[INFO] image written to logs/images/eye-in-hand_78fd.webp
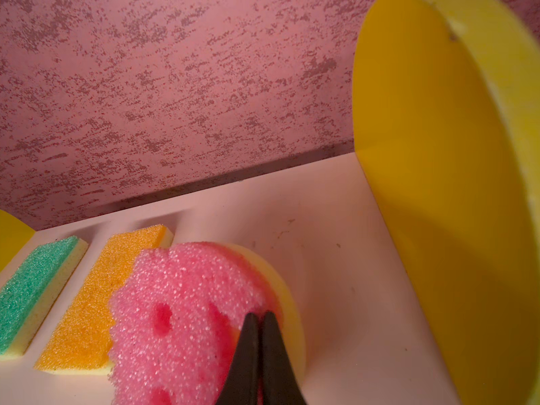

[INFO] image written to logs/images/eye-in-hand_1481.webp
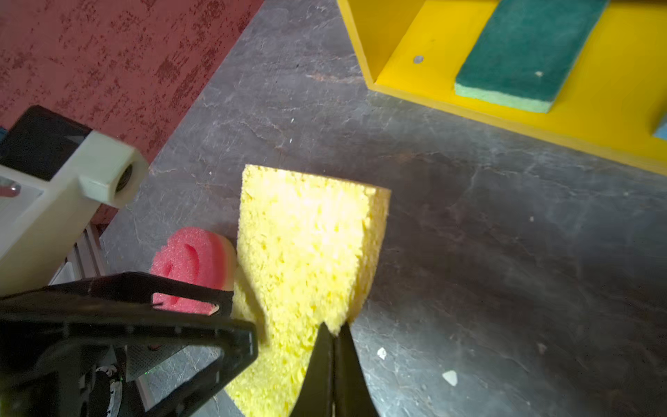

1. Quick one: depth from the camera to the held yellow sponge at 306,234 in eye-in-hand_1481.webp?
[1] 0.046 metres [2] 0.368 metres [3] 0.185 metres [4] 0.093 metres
4
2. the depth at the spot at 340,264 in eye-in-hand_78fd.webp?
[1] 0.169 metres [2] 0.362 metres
1
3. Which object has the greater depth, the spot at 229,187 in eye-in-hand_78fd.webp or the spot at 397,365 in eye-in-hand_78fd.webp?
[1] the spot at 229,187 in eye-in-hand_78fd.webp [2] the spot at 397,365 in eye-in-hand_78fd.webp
1
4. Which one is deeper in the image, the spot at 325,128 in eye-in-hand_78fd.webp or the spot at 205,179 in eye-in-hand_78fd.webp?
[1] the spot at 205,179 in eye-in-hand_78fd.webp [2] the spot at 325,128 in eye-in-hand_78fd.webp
1
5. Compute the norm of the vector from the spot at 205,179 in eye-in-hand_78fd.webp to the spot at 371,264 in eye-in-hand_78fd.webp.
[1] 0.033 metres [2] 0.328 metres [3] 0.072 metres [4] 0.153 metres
2
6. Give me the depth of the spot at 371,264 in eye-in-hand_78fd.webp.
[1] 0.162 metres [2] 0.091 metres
1
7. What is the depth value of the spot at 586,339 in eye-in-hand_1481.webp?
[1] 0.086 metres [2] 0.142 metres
2
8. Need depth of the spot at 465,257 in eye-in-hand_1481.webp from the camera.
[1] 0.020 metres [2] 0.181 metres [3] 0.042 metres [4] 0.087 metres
2
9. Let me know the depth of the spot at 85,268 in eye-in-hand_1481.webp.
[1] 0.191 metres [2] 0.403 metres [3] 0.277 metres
2
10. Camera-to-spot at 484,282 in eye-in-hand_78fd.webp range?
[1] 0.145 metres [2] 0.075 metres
2
